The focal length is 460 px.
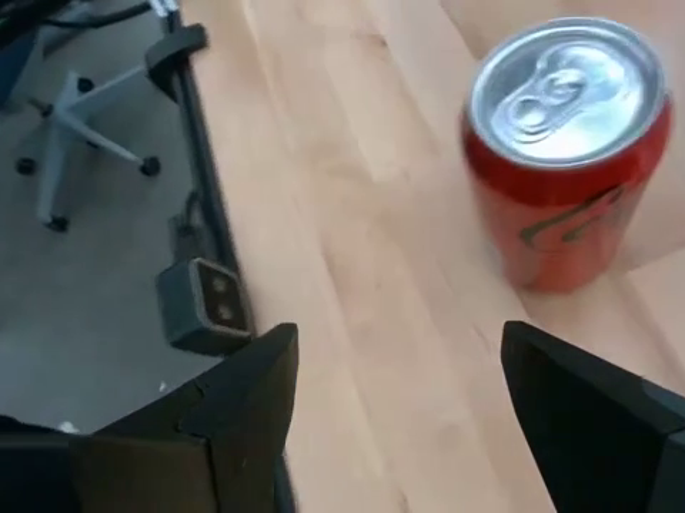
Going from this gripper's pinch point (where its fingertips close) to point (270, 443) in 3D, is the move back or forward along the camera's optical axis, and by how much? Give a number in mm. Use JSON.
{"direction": "back", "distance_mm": 23}

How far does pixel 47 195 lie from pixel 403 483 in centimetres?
175.1

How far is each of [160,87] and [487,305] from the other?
339 millimetres

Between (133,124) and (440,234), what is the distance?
1.67m

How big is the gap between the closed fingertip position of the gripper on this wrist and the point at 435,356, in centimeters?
13.9

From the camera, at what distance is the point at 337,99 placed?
0.33 meters

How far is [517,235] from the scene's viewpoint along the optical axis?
17.2 cm

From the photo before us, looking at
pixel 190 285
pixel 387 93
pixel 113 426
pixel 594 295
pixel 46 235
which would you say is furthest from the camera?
pixel 46 235

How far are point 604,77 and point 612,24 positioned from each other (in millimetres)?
19

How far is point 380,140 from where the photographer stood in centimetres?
29.9

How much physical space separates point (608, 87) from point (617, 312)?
126 mm

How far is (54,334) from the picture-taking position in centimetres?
146.4

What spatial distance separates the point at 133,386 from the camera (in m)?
1.29

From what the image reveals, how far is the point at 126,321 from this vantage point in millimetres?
1377

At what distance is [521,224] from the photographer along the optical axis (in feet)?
0.53

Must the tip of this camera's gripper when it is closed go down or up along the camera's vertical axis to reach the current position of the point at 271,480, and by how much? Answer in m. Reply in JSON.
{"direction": "down", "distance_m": 0.024}

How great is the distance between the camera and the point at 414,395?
0.773 feet

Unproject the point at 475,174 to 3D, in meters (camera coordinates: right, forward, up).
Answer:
(0.044, 0.152, 0.027)

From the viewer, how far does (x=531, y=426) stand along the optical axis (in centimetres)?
9.0

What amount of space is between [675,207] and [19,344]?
5.841ft

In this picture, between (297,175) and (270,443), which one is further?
(297,175)

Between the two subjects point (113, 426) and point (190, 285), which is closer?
point (113, 426)

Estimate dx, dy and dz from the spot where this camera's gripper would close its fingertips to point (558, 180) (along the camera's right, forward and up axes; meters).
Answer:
(0.048, 0.024, 0.041)

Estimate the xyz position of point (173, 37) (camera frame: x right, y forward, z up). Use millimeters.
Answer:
(-145, 402, 188)

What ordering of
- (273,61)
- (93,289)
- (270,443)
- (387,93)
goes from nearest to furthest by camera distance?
(270,443), (387,93), (273,61), (93,289)

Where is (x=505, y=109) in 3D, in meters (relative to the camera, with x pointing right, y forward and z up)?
(0.051, 0.141, 0.046)

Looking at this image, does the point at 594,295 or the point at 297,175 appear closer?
the point at 594,295
